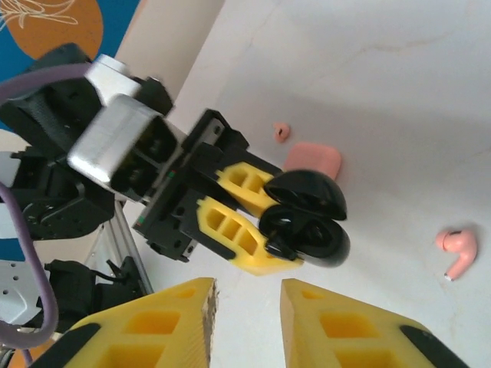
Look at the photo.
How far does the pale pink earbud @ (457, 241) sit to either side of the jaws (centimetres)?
Right 12.9 cm.
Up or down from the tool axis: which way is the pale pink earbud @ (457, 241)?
Down.
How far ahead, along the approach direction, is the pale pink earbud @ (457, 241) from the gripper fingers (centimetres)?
8.1 cm.
